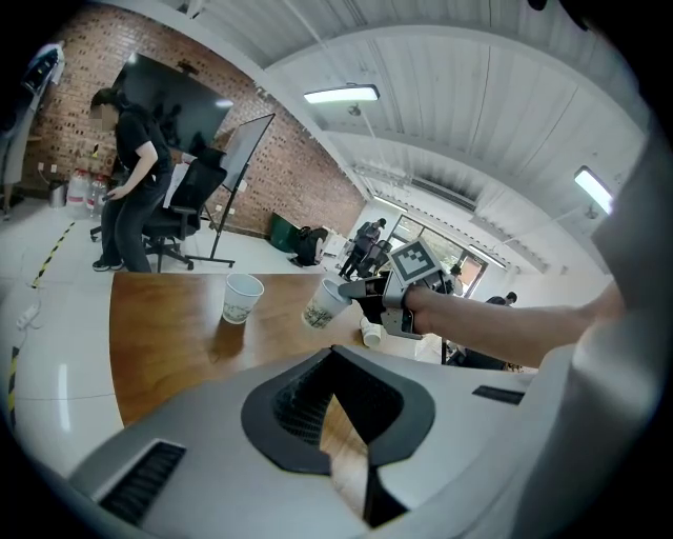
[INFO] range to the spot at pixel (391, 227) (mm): 5092
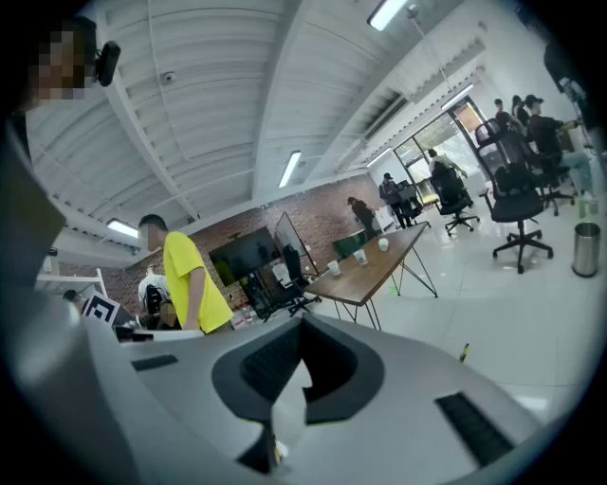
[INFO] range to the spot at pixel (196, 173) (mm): 2006
